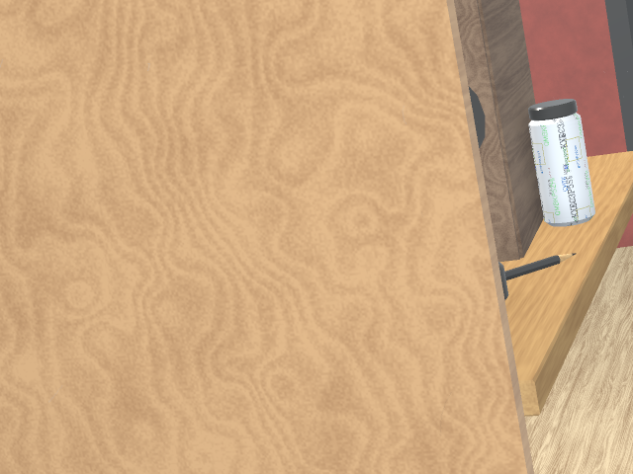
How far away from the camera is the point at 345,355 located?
3.118 ft

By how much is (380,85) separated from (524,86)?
72.7 centimetres

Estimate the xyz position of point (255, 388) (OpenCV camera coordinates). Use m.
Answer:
(-0.045, 0.113, 0.981)

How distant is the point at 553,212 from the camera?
1530 mm

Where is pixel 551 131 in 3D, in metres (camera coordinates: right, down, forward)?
(0.269, -0.120, 1.505)

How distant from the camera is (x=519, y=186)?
57.39 inches

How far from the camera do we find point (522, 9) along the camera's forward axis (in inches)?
168.98

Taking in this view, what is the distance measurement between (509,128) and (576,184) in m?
0.128

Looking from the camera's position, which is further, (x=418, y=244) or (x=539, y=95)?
(x=539, y=95)

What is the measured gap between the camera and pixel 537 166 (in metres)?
1.533

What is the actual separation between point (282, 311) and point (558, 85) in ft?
11.508

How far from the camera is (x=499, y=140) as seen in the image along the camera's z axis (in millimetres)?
1394

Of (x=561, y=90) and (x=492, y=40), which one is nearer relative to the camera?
(x=492, y=40)

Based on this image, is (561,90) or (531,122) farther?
(561,90)

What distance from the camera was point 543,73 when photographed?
14.191 feet

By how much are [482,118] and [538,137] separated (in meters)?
0.280

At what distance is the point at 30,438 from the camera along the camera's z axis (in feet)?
3.480
